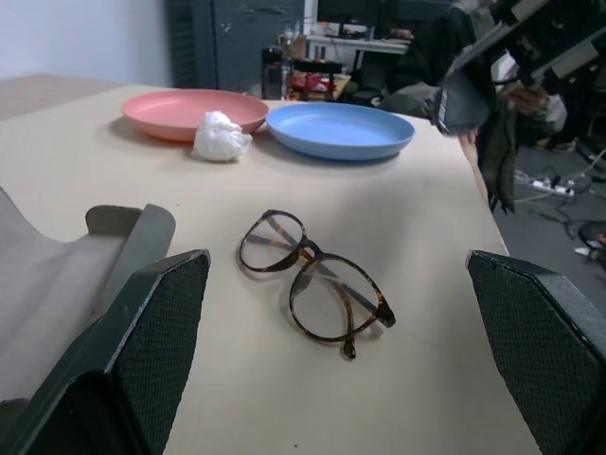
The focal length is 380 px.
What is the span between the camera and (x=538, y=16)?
0.644ft

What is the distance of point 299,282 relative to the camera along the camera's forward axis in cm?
24.7

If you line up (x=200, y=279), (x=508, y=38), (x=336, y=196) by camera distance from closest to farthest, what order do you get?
(x=200, y=279)
(x=508, y=38)
(x=336, y=196)

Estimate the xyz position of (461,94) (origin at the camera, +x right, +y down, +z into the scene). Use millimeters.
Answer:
(89, -76, 209)

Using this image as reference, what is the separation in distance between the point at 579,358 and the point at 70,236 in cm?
30.7

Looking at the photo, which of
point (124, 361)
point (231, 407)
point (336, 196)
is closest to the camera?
point (124, 361)

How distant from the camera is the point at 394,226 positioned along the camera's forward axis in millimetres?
320

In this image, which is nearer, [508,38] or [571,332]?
[571,332]

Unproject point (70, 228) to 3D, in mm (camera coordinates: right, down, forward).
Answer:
(-179, 0, 285)

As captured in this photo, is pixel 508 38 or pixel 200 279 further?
pixel 508 38

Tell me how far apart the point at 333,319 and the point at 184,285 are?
0.15 metres

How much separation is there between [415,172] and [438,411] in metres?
0.31

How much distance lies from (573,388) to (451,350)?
15.0 cm

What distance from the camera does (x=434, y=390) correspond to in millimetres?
181

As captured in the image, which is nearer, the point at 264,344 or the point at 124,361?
the point at 124,361

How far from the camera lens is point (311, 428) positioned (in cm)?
16.1

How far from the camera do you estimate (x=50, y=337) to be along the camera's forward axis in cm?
19.1

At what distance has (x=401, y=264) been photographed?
270 mm

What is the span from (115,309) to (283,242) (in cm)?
22.1

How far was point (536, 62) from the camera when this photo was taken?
207mm

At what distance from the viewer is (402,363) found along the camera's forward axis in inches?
7.67

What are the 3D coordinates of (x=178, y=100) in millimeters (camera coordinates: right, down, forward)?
(-196, -202, 585)
